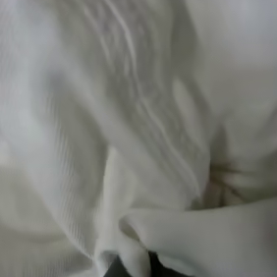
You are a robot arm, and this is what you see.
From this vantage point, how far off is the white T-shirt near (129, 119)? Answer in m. 0.088 m
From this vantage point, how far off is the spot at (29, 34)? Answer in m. 0.088 m
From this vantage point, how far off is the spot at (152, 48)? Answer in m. 0.086 m
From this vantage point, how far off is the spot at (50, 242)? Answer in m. 0.105 m
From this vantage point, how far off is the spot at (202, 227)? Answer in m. 0.089 m
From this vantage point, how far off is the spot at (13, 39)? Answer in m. 0.090 m
